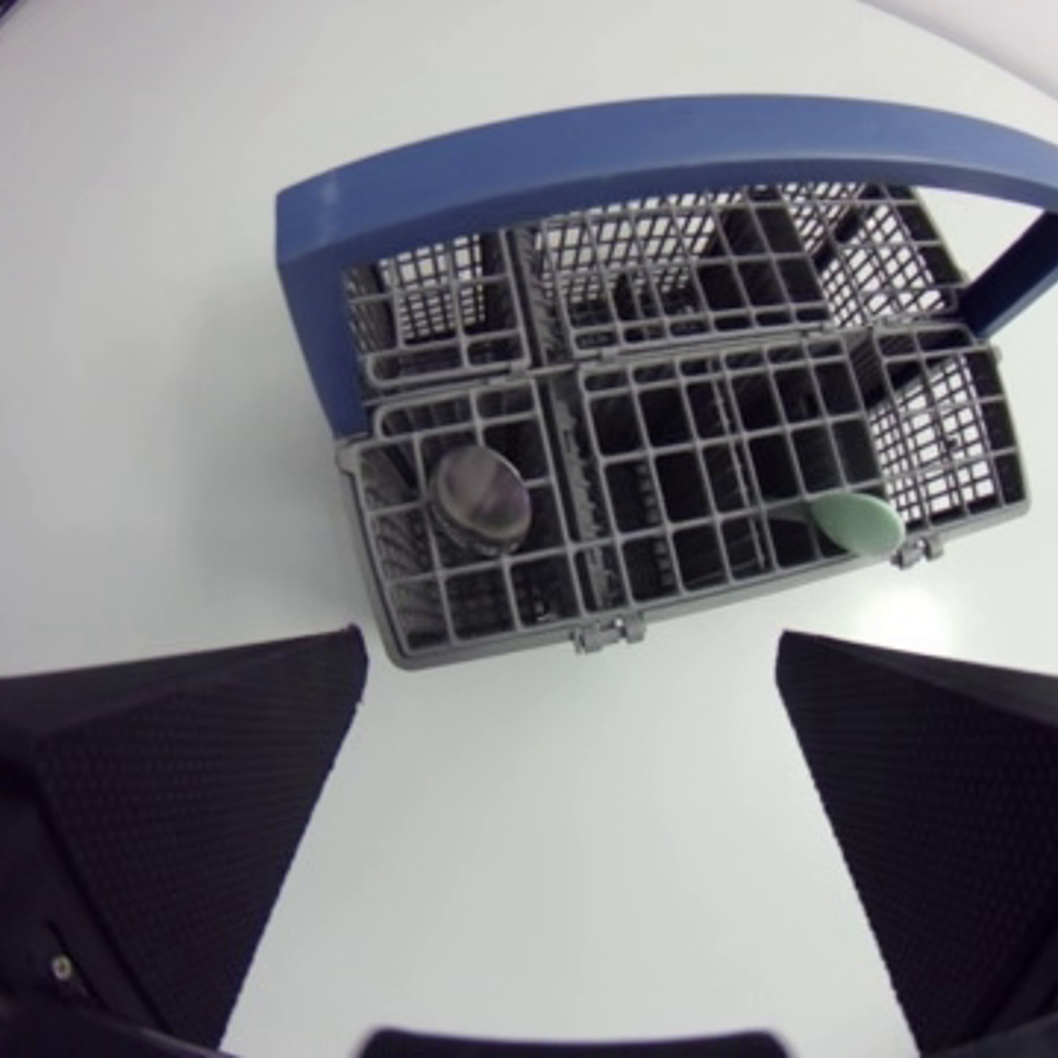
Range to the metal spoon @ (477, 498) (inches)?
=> 6.4 in
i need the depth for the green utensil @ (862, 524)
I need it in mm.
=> 162 mm
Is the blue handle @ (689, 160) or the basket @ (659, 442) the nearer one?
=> the blue handle
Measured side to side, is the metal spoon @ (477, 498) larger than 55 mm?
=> no
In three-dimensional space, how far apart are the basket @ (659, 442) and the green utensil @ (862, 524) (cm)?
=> 6.6 cm
